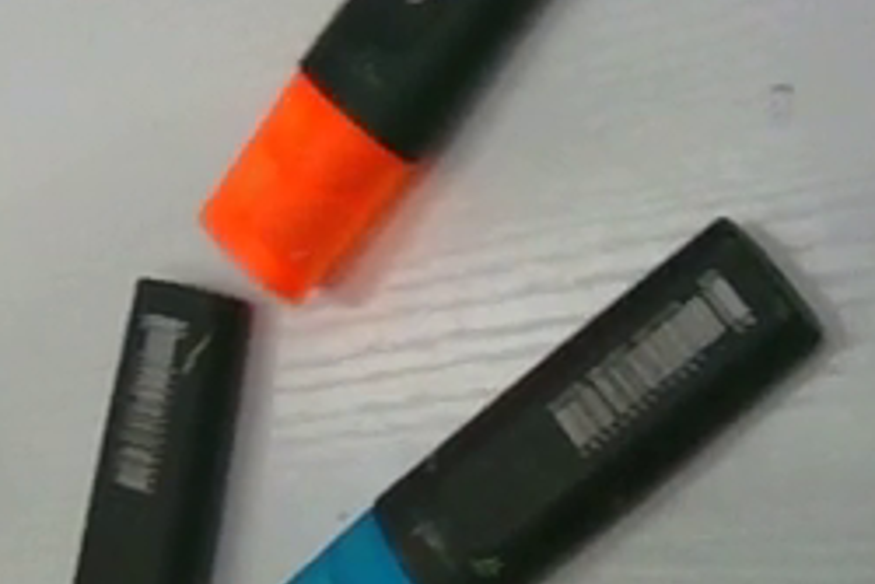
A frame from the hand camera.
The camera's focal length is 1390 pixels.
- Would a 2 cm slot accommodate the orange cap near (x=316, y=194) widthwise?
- no
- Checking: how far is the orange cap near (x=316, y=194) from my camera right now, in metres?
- Roughly 0.230 m.
